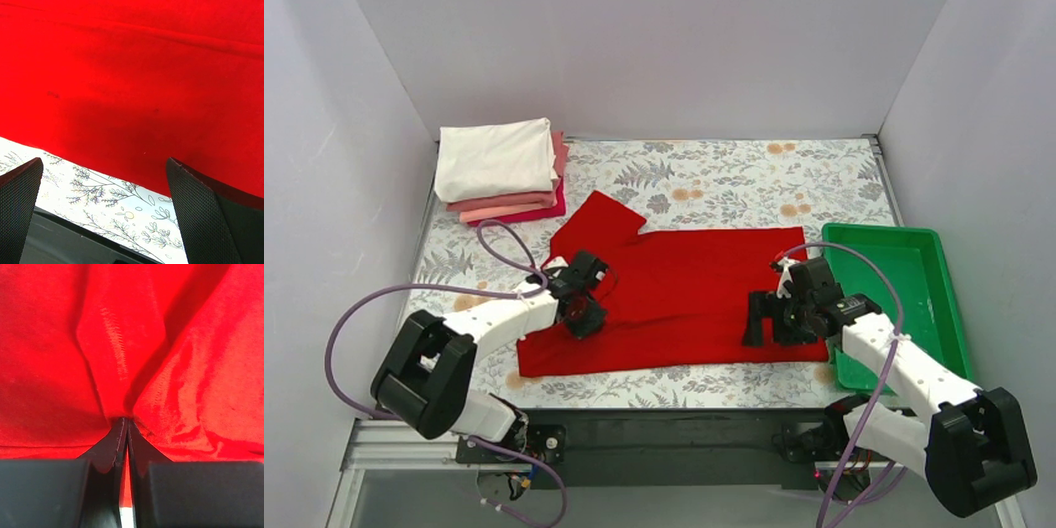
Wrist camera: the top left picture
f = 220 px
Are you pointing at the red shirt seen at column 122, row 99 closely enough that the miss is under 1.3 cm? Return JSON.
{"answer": false}

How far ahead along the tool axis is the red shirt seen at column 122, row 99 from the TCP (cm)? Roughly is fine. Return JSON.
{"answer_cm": 4}

